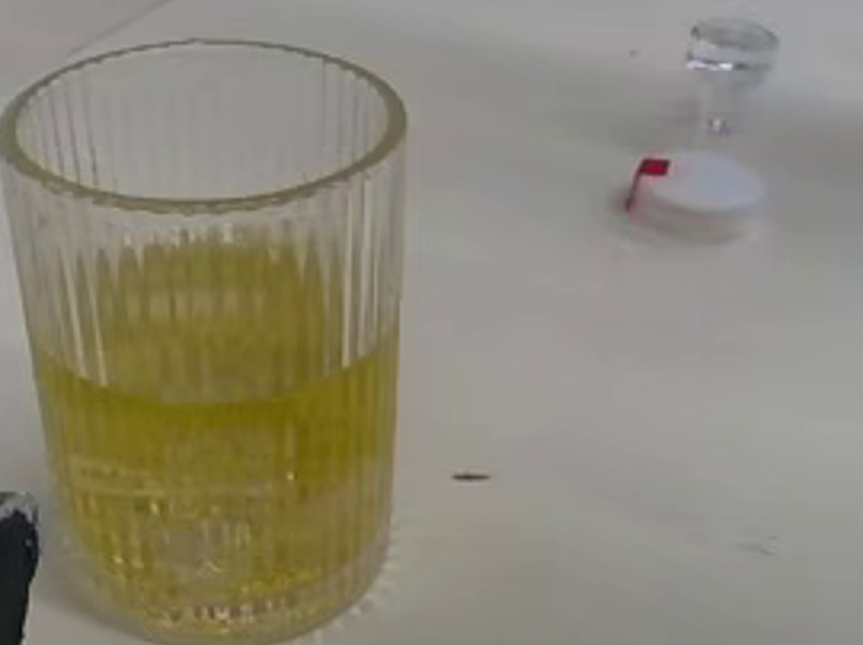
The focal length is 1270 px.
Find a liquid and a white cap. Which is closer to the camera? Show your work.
Liquid: pixel (215, 448), depth: about 21.8 cm
White cap: pixel (701, 193), depth: about 37.7 cm
Compare the depths: 21.8 < 37.7
Answer: liquid
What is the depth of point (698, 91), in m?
0.433
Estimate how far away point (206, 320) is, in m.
0.205
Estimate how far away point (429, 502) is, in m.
0.279
